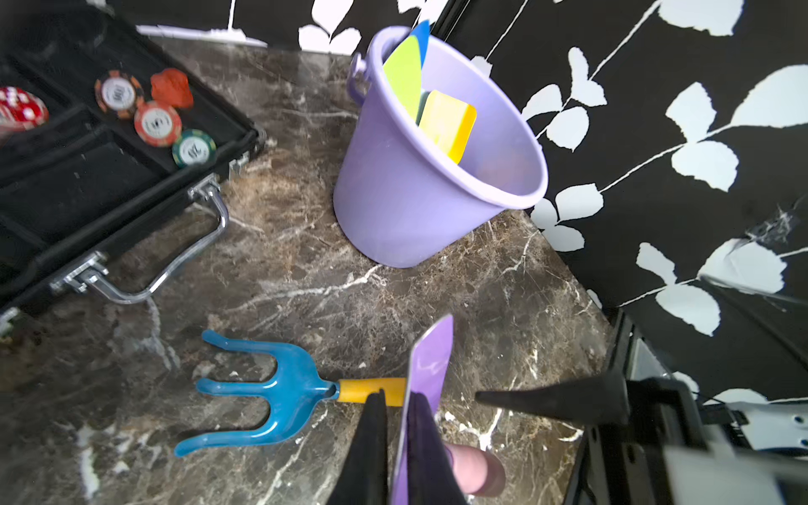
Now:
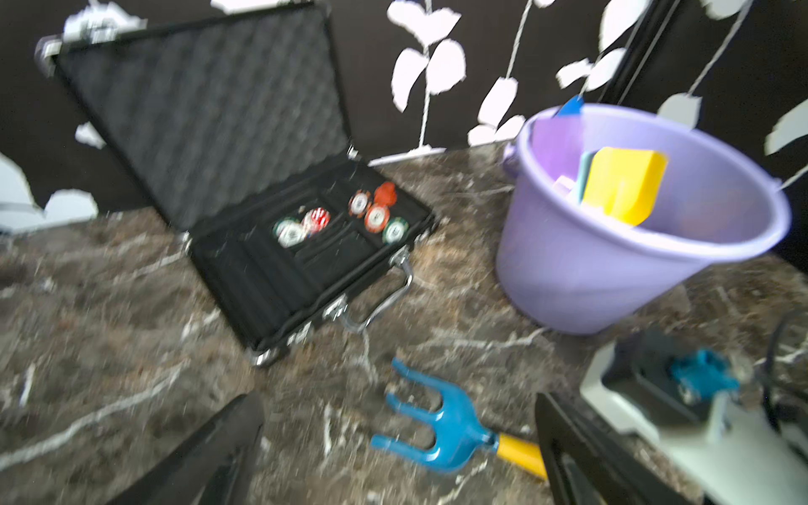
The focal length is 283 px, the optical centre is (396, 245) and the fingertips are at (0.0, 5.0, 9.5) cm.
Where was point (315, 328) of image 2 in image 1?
[33, 314]
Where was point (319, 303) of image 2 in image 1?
[39, 269]
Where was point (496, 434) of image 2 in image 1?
[337, 383]
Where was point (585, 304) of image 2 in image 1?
[415, 242]
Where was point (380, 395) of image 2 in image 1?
[185, 383]
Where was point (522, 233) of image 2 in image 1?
[367, 163]
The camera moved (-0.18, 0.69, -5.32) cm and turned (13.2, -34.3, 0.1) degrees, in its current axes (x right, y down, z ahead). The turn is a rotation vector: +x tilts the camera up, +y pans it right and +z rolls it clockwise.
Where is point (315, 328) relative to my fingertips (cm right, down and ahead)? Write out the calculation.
Same point in image 1: (33, 314)
Lens distortion: small, but non-square pixels can throw off triangulation
Estimated depth ≈ 31.8 cm
Right of the camera ≈ -9.2 cm
Down from the camera ≈ 8.7 cm
Offset = (right, down, depth) - fingertips = (-9.2, 8.7, 31.8) - (0.0, 5.0, 9.5) = (-9.2, 3.7, 22.3) cm
Would closing now pinch that exact spot? no
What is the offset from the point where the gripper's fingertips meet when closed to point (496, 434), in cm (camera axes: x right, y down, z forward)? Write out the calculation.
Same point in image 1: (337, 383)
Lens distortion: small
Without the rotation = (337, 383) rotated by (-13.2, 34.3, -0.1) degrees = (519, 490)
Disparity in y = 490 - 434 = 56 px
Pixels from centre = 490 - 245 = 245 px
Depth = (focal length * move down - pixels from centre * move ahead) / disparity = (283 * 0.69 - 245 * (-5.32)) / 56 = (195.27 - (-1303.4)) / 56 = 1498.67 / 56 = 26.8 cm
Right of the camera ≈ 9.5 cm
Down from the camera ≈ 16.8 cm
Offset = (right, down, depth) - fingertips = (9.5, 16.8, 26.8) - (0.0, 5.0, 9.5) = (9.5, 11.8, 17.3) cm
Would closing now pinch that exact spot? no
